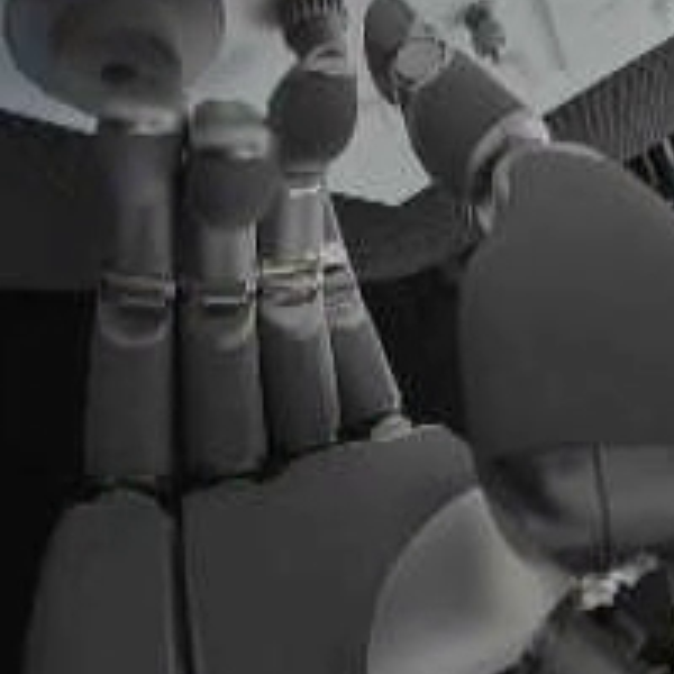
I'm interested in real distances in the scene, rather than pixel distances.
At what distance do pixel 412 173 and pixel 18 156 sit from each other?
23.9 cm

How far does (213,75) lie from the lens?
0.15m

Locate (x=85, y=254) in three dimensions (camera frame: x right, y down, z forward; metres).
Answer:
(-0.160, -0.033, 0.269)

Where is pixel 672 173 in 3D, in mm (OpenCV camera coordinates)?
(767, -260, 827)

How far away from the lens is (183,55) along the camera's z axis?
109mm

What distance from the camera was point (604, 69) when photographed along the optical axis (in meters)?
0.23

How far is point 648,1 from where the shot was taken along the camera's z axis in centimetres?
16.5

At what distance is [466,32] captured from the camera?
162 millimetres

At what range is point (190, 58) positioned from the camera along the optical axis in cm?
11.2

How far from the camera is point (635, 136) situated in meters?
0.44

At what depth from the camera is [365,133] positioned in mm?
223

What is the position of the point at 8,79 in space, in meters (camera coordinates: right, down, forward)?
(-0.108, -0.056, 0.116)

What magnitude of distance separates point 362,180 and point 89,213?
16.6 cm

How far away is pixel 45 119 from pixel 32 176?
0.04 meters

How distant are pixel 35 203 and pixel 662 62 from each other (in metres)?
0.41

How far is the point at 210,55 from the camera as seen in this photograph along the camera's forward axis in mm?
117
